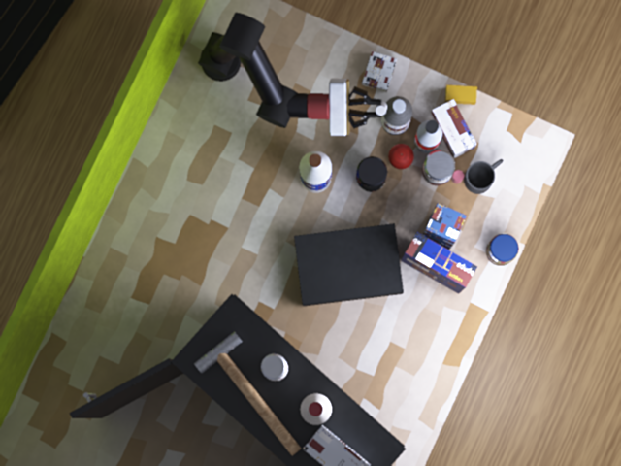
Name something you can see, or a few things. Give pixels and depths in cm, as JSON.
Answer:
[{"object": "box", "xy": [453, 128], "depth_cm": 432.3}, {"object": "mug", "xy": [480, 177], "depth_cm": 438.1}]

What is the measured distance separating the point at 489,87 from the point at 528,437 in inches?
39.88

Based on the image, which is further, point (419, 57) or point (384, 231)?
point (419, 57)

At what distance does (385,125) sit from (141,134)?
23.91 inches

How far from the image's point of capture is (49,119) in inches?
202.90

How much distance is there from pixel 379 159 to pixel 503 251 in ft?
1.214

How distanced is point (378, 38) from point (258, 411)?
1703mm

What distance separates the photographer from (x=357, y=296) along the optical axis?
429.4 centimetres

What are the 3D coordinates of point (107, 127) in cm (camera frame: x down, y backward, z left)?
(-23.6, -397.9, 45.6)

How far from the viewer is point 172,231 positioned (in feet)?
14.359

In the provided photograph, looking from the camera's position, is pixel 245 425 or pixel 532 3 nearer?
pixel 245 425

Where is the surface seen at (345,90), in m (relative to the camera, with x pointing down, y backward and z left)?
(-0.326, -4.064, -0.081)

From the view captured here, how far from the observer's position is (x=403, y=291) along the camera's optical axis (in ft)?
14.091

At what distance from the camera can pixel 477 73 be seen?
516.0cm

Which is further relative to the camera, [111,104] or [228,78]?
[111,104]

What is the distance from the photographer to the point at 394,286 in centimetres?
429.6

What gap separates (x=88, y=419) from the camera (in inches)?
170.48

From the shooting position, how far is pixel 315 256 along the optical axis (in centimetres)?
430.5
